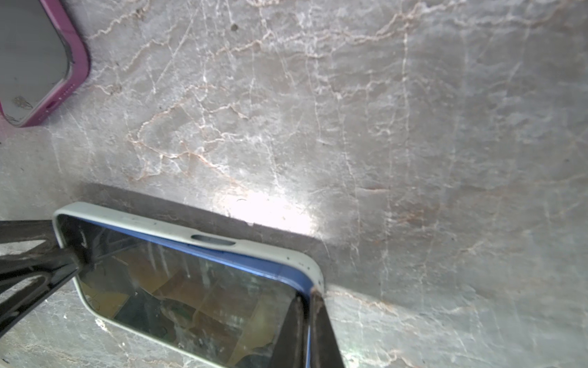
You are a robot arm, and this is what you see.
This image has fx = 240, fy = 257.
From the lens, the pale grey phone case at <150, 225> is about 11.9 centimetres away.
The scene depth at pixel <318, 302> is 8.8 centimetres.
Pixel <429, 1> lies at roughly 6.9 centimetres from the camera.
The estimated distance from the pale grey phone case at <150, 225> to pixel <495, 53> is 15.0 centimetres.
